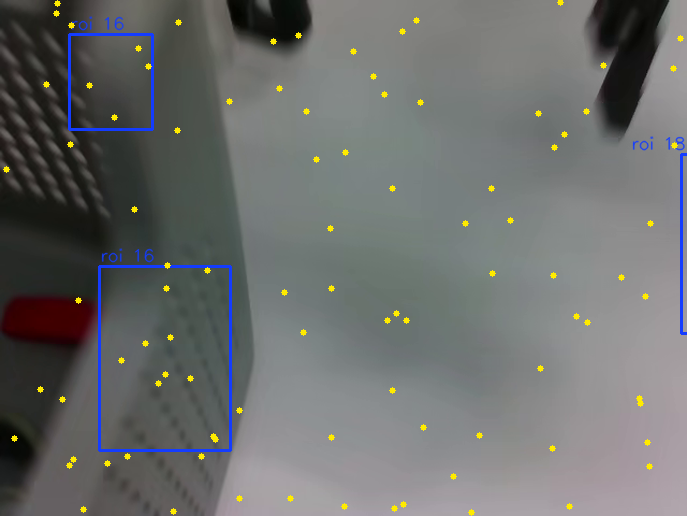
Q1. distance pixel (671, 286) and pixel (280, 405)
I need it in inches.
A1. about 6.8 inches

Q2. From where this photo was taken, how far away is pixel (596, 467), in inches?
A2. about 9.8 inches

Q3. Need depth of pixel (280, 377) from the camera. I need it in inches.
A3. about 10.4 inches

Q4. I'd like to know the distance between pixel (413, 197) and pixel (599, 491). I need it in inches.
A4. about 5.6 inches

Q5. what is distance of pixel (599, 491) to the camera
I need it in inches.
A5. about 9.7 inches

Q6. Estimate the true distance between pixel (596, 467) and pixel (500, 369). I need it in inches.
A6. about 1.9 inches

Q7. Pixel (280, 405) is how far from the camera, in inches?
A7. about 10.2 inches

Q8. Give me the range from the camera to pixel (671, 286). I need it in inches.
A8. about 11.1 inches

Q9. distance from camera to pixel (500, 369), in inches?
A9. about 10.5 inches

